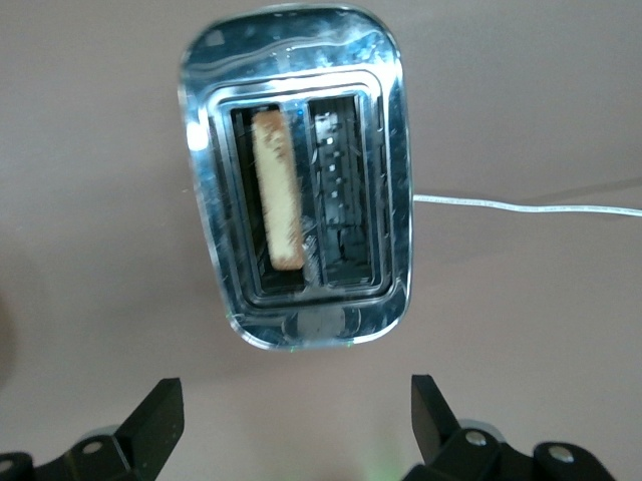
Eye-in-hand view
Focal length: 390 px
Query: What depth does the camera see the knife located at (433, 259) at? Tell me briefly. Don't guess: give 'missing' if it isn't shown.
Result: missing
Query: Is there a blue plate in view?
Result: No.
Query: I need to know if the toaster located at (391, 180) is closer than 5in to the camera. Don't guess: give 'missing' if it isn't shown.
Result: No.
Query: Tell me the distance from the viewpoint to point (326, 24). Tell me briefly.
Result: That's 9.5in.
Query: At which pixel can you see the toast, and how far away, in inches? Don't guess: give 'missing' if it isn't shown.
Result: (279, 190), 10.8in
